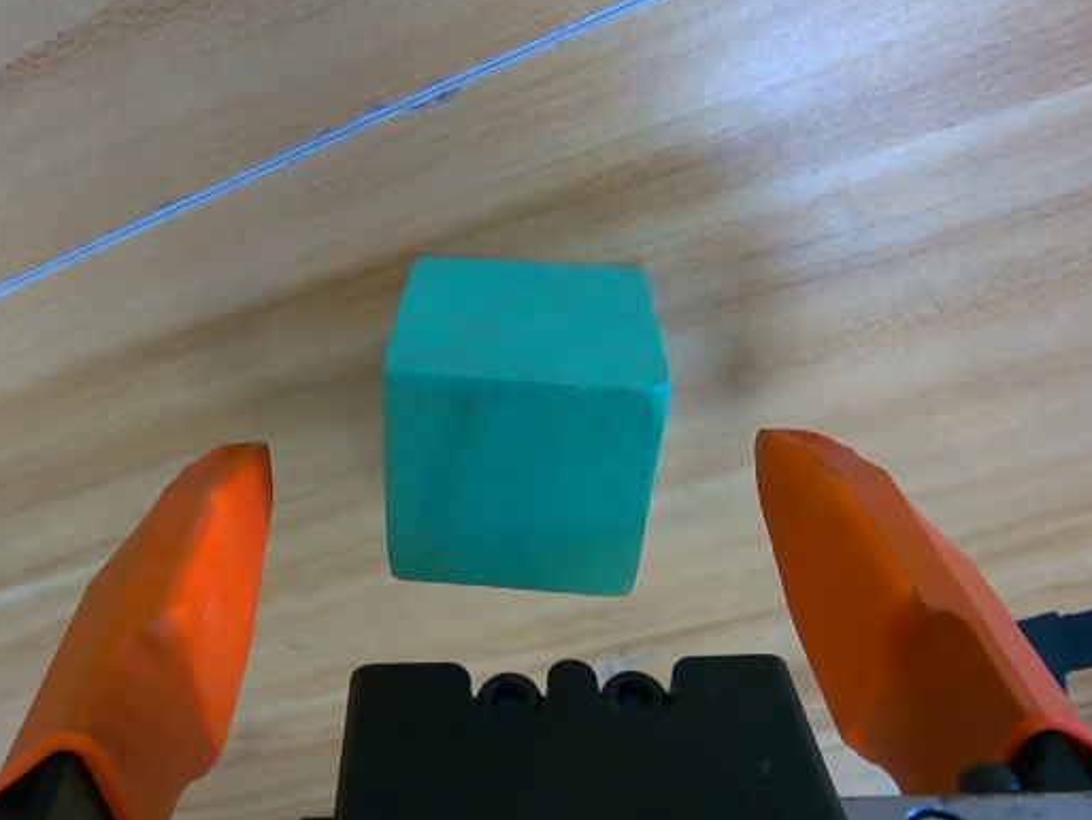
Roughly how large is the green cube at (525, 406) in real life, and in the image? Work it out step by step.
True size ~ 5.4 cm
Endpoints: (516, 589), (533, 263)
Apparent size = sqrt((533 - 516)**2 + (589 - 263)**2) = 326 px
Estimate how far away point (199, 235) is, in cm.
15.0
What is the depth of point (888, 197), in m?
0.14
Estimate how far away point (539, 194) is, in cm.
14.1
